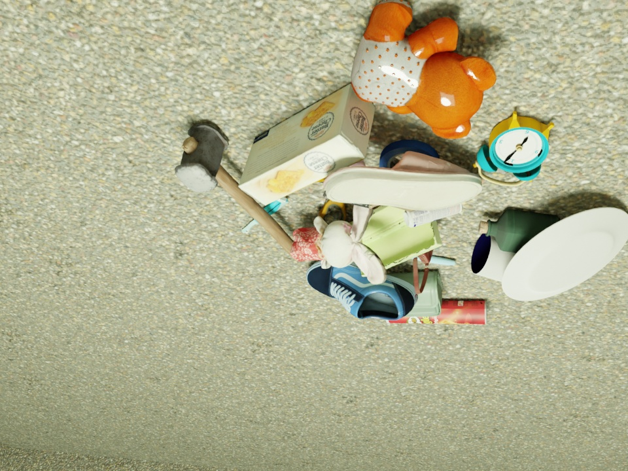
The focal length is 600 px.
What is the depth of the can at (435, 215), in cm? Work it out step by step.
Edge pixels: (404, 218), (461, 212)
Real size ≈ 9.5 cm
Size in the image = √((461 − 404)² + (218 − 212)²) = 57 px
Depth = focal length × real size / size in the image = 600 × 9.5 / 57 = 100.0 cm
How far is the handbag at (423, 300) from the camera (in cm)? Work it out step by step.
Edge pixels: (388, 278), (441, 278)
Real size ≈ 10.9 cm
Size in the image = 441 − 388 = 53 px
Depth = focal length × real size / size in the image = 600 × 10.9 / 53 = 123.4 cm
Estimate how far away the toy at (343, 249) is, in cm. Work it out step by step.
Edge pixels: (290, 254), (375, 254)
Real size ≈ 14.8 cm
Size in the image = 375 − 290 = 85 px
Depth = focal length × real size / size in the image = 600 × 14.8 / 85 = 104.5 cm
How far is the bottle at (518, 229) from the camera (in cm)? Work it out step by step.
Edge pixels: (502, 250), (550, 214)
Real size ≈ 10.3 cm
Size in the image = √((550 − 502)² + (250 − 214)²) = 60 px
Depth = focal length × real size / size in the image = 600 × 10.3 / 60 = 103.0 cm
